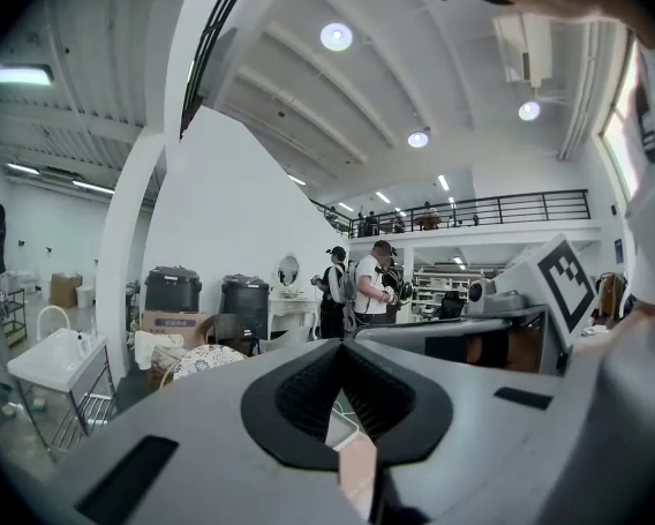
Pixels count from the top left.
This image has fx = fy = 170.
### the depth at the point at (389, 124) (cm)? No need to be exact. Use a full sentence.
In camera coordinates, the point at (389, 124) has a depth of 452 cm.

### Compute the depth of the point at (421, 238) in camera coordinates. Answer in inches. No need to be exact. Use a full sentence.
From where the picture was taken, the point at (421, 238) is about 187 in away.

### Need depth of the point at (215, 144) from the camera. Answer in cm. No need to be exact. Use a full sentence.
The estimated depth of the point at (215, 144) from the camera is 215 cm.

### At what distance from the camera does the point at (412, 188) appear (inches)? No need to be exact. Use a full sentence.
The point at (412, 188) is at a depth of 259 in.

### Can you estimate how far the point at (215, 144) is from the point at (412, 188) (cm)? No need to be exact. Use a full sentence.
Going straight from the point at (412, 188) to the point at (215, 144) covers 711 cm.

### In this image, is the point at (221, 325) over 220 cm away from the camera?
No.

